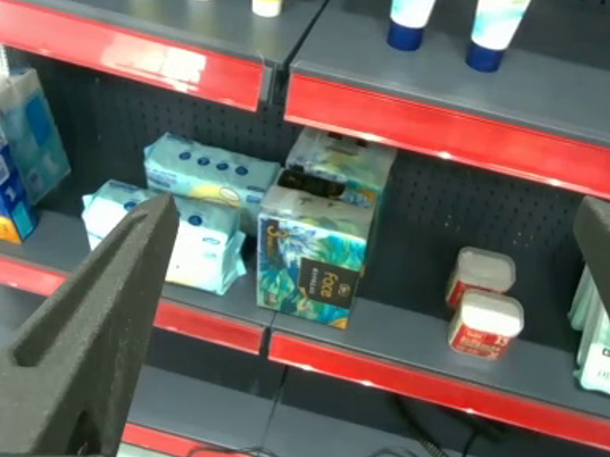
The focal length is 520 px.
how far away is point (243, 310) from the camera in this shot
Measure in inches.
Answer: 29.0
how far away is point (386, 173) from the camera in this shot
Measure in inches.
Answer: 27.4
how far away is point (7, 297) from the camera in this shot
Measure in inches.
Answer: 45.1
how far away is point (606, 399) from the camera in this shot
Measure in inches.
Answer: 27.3
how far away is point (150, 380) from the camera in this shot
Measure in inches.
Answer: 41.1
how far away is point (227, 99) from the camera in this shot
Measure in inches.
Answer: 18.0
